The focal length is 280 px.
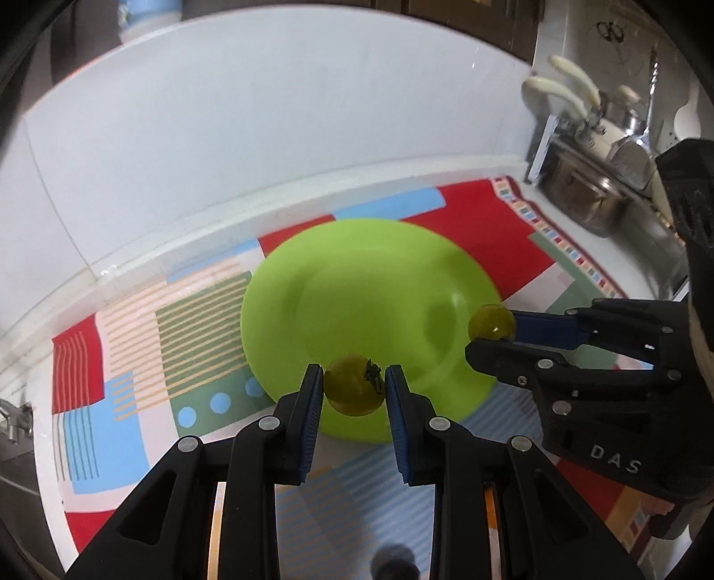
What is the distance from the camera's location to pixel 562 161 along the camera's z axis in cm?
33.3

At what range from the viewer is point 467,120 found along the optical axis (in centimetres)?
29.5

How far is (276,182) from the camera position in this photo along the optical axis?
248mm

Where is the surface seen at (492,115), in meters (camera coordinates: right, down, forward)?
(0.211, -0.283, 0.303)

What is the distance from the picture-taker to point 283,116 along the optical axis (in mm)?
199

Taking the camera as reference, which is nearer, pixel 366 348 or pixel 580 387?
pixel 580 387

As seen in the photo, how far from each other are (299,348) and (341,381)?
0.093 m

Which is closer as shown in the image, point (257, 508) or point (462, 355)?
point (257, 508)

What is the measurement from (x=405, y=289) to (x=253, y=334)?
5.24 inches

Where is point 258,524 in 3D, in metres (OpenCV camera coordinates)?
(-0.020, 0.046, 0.040)

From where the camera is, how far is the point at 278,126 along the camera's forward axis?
20.5 cm

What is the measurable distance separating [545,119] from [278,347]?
0.617 metres

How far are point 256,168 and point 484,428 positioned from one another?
292 mm

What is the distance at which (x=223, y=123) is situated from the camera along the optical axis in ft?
0.576

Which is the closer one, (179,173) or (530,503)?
(530,503)

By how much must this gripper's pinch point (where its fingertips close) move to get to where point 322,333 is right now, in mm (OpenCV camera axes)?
(-24, -11, 78)

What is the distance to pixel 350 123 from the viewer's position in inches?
9.28

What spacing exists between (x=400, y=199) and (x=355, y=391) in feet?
0.886

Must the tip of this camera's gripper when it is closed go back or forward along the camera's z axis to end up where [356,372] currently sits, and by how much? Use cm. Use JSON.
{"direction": "back", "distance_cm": 1.9}

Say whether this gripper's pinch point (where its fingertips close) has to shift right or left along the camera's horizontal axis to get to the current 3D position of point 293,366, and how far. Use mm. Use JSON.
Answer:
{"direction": "left", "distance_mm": 41}

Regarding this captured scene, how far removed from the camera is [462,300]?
22.7 centimetres

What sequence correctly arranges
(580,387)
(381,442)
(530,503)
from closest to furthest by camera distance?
(530,503) → (580,387) → (381,442)

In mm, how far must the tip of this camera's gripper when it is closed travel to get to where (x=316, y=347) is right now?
76

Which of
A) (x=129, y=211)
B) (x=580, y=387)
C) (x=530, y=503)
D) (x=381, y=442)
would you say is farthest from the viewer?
(x=129, y=211)

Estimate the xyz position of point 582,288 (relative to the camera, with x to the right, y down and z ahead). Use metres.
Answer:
(0.295, -0.018, 0.262)

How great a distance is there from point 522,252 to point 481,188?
13.2 cm

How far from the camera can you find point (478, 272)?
9.33 inches
